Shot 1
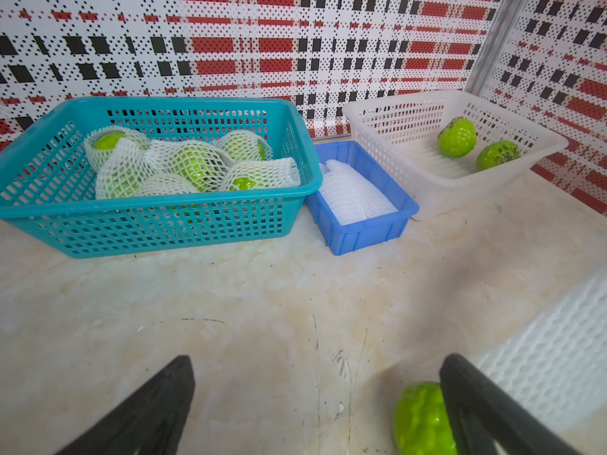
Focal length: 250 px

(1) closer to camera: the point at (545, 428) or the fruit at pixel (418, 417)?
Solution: The point at (545, 428).
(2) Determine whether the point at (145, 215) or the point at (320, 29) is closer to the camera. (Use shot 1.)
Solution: The point at (145, 215).
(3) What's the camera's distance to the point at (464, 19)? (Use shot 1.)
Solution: 581 millimetres.
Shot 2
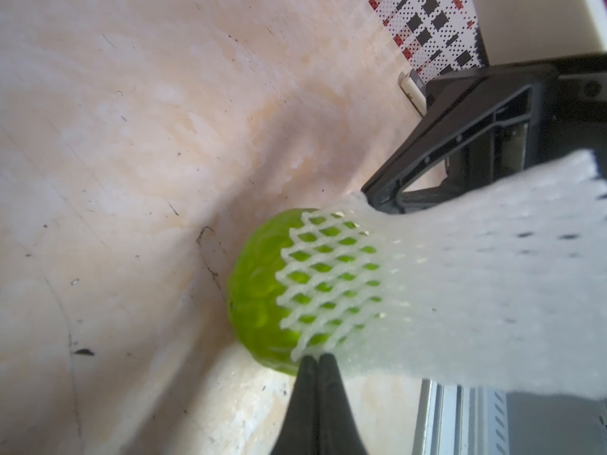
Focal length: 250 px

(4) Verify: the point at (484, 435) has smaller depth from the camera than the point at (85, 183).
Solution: No.
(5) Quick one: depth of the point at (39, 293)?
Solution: 102 millimetres.
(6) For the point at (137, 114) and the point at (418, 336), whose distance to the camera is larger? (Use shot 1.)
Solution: The point at (137, 114).
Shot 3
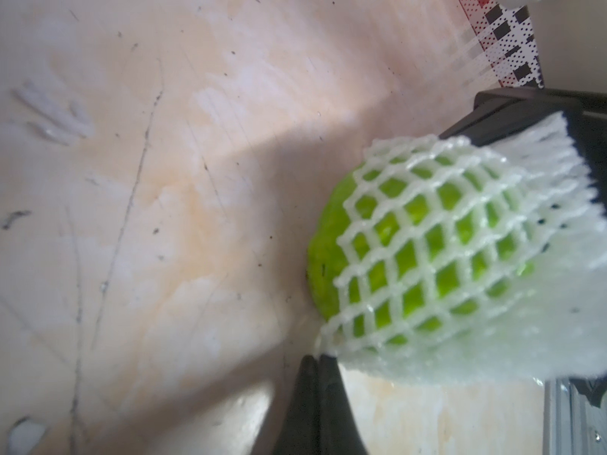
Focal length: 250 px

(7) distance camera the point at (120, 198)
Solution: 81 millimetres.
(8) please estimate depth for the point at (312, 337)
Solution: 105 millimetres.
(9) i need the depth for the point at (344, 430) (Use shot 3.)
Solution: 62 millimetres.
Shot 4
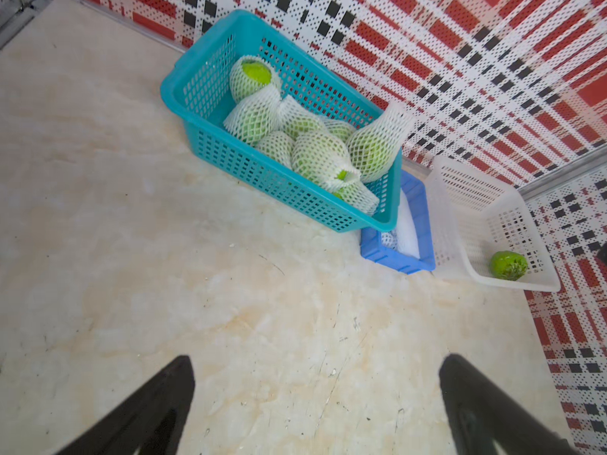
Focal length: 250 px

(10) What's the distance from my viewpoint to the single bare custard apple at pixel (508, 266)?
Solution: 582 millimetres.
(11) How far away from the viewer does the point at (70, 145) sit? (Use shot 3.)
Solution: 78 millimetres.
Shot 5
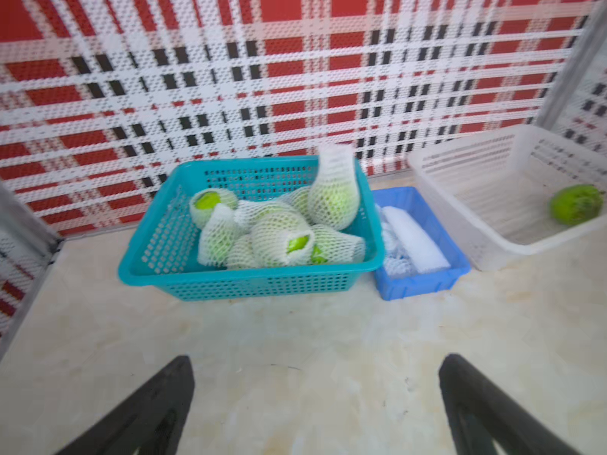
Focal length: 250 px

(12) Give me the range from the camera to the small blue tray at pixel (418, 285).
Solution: 373 millimetres.
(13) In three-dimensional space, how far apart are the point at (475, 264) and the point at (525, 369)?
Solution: 154 millimetres.
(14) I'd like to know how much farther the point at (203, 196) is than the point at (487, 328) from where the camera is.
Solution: 112 millimetres.
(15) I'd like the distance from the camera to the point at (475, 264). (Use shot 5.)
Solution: 425 millimetres.
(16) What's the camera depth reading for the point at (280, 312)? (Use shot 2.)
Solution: 96 millimetres.
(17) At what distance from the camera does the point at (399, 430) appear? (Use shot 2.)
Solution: 181 millimetres.
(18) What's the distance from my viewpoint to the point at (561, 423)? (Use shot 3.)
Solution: 211 millimetres.
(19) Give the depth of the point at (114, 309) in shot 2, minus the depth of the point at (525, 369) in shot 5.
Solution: -212 millimetres.
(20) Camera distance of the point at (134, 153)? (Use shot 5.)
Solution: 497 millimetres.
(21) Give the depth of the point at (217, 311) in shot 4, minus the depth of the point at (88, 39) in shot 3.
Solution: 242 millimetres.
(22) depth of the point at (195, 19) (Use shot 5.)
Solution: 385 millimetres.
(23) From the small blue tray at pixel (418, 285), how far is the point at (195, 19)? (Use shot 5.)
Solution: 498 millimetres.
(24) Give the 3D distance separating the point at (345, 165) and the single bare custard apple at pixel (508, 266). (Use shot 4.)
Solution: 529 millimetres.
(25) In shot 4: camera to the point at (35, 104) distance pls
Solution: 333 millimetres.
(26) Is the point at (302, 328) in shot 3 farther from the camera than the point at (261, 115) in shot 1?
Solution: No.
